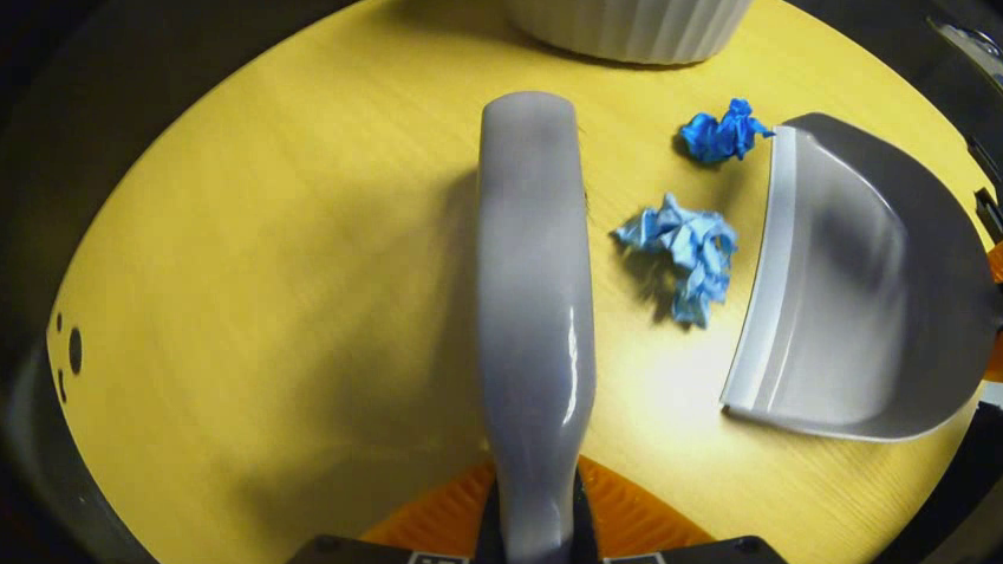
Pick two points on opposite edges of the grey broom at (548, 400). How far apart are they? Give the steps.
Actual size ≈ 3.3 cm
Opposite edges: (482, 402), (593, 399)
Size in pixels = √((593 − 482)² + (402 − 399)²) = 111 px
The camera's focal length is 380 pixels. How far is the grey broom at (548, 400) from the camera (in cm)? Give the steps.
Depth = focal length × actual size / size in pixels = 380 × 3.3 / 111 = 11.3 cm
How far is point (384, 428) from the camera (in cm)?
15.2
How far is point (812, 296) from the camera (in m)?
0.171
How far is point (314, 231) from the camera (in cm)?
17.8
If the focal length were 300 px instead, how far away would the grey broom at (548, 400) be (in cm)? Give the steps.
Depth = focal length × actual size / size in pixels = 300 × 3.3 / 111 = 8.9 cm
